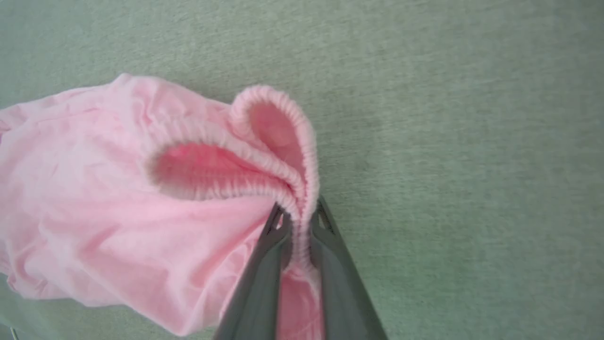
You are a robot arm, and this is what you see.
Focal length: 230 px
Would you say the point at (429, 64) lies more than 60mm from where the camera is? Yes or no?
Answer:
yes
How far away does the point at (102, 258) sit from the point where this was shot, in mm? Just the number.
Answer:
155
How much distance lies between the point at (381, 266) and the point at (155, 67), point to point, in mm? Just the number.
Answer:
199
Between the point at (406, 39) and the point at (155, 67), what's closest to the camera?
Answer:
point at (406, 39)
